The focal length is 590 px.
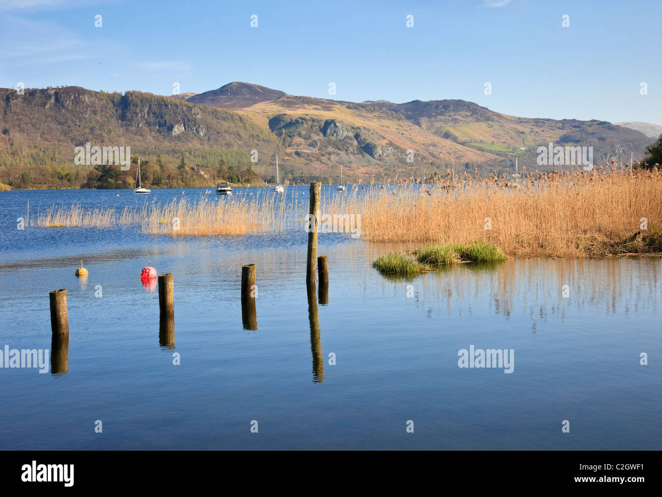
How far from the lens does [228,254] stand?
90.4 feet

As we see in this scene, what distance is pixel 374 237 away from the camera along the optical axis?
30775 millimetres

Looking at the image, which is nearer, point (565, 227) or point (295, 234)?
point (565, 227)

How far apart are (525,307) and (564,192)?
1172 cm

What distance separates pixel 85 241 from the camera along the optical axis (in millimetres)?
36546

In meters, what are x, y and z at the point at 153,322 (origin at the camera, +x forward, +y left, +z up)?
(13.72, 4.10, -1.70)

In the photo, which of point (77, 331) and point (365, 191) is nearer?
point (77, 331)

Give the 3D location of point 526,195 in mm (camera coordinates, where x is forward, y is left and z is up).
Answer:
(24928, -8236, 2240)

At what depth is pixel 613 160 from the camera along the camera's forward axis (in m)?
23.4

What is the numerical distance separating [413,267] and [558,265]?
492cm

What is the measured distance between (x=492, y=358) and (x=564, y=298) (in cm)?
544

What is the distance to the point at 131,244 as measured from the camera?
34.2 m

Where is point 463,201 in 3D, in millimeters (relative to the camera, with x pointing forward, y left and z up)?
(26529, -5927, 2104)

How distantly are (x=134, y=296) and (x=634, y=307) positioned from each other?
13185 mm

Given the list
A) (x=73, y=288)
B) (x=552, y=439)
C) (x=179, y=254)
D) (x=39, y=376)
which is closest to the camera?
(x=552, y=439)

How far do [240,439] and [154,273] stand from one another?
1416 cm

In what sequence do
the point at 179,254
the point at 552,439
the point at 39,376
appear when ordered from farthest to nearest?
1. the point at 179,254
2. the point at 39,376
3. the point at 552,439

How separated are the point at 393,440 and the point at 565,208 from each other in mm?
19154

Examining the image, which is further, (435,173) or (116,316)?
(435,173)

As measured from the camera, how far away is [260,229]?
39139 mm

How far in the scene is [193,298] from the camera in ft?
54.3

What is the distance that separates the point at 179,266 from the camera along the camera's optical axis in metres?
23.5

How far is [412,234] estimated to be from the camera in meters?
29.0
